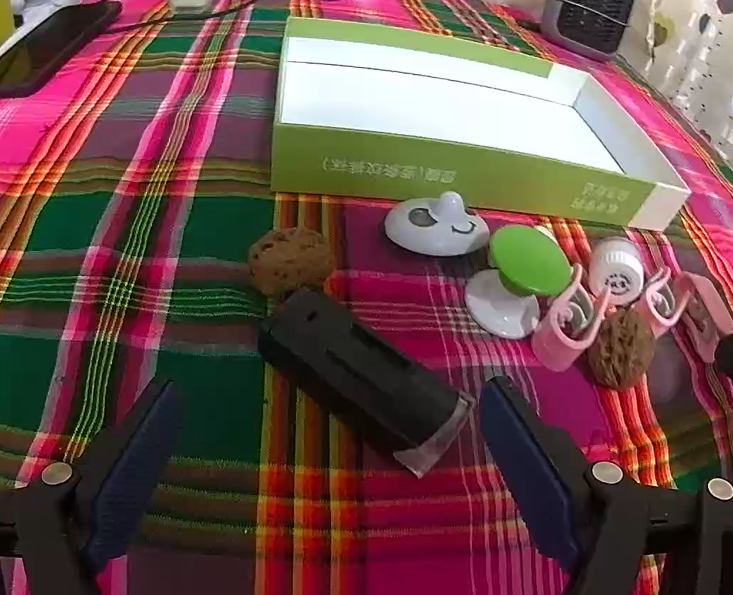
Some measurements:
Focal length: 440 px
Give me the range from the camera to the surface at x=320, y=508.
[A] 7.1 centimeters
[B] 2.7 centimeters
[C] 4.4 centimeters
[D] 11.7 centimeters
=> D
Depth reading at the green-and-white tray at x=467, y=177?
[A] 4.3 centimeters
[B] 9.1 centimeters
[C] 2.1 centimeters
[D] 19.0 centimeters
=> D
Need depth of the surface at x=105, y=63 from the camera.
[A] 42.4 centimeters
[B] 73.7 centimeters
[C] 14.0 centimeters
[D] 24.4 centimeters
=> D
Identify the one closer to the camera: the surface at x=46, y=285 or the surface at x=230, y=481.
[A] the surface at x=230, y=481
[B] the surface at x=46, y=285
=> A
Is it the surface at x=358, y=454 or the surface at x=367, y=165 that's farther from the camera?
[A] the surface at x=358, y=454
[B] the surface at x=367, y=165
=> B
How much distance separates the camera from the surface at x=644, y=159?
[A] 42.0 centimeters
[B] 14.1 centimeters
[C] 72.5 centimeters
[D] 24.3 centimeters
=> D
